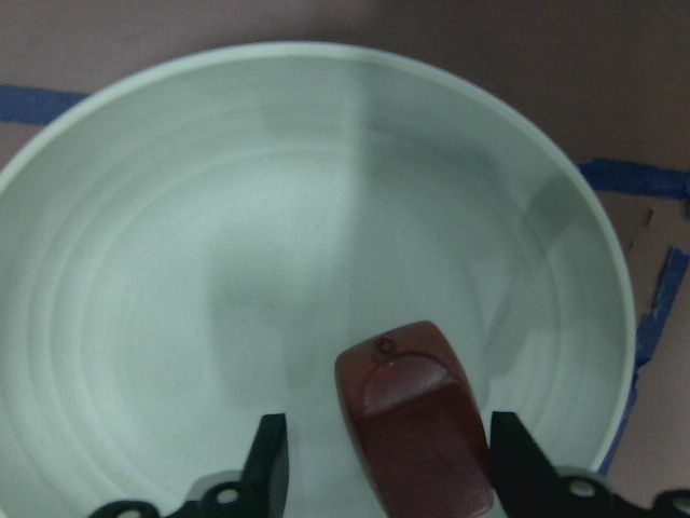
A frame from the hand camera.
> What's the z-distance of the spot at [190, 37] from the camera?
Around 13.3 centimetres
> depth from camera for the spot at [425, 27]
Around 13.7 centimetres
> Range to the spot at [64, 378]?
Around 15.4 centimetres
> Does the camera see the spot at [453, 209] at a greater distance than the spot at [645, 476]? Reply YES or NO.
NO
> If I'm looking through this camera, how far away is the spot at [662, 357]?
Around 18.3 centimetres
